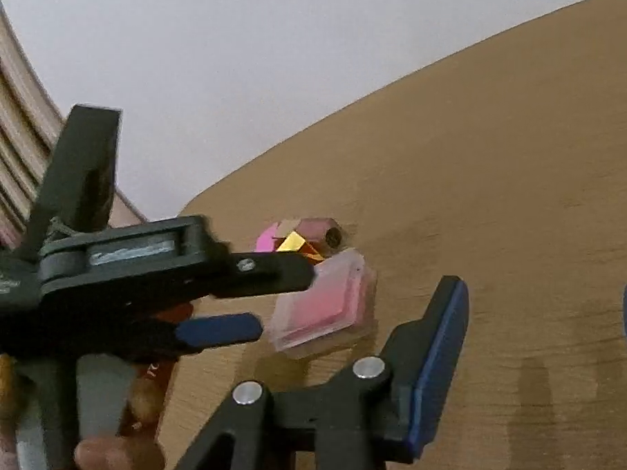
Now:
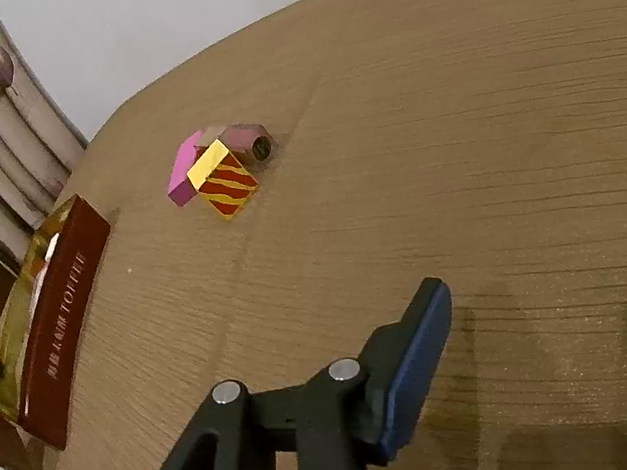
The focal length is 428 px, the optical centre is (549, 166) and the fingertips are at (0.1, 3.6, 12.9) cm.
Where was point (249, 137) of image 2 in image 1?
[321, 228]
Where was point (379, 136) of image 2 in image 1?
[431, 221]
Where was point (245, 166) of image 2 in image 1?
[320, 253]
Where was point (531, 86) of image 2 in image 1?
[554, 164]
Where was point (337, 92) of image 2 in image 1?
[394, 186]
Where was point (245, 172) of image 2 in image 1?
[321, 259]
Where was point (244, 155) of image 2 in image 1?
[319, 244]
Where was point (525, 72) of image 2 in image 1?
[549, 152]
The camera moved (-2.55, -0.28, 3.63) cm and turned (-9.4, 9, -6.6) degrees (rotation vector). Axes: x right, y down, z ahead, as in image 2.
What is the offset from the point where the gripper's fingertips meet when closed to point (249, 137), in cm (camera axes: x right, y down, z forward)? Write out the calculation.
Same point in image 1: (321, 228)
Lens distortion: too large to triangulate
Depth: about 20.8 cm
Right of the camera: about -17.8 cm
Down from the camera: about -1.7 cm
From the fingertips = (right, down, depth) - fingertips = (-17.8, -1.7, 20.8) - (0.1, 3.6, 12.9) = (-17.9, -5.3, 7.9) cm
Would the fingertips close on that exact spot? no
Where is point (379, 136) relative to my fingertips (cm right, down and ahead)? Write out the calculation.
Same point in image 1: (431, 221)
Lens distortion: too large to triangulate
Depth: about 21.0 cm
Right of the camera: about -8.9 cm
Down from the camera: about -1.5 cm
From the fingertips = (right, down, depth) - fingertips = (-8.9, -1.5, 21.0) - (0.1, 3.6, 12.9) = (-9.0, -5.1, 8.1) cm
Would the fingertips close on that exact spot? no
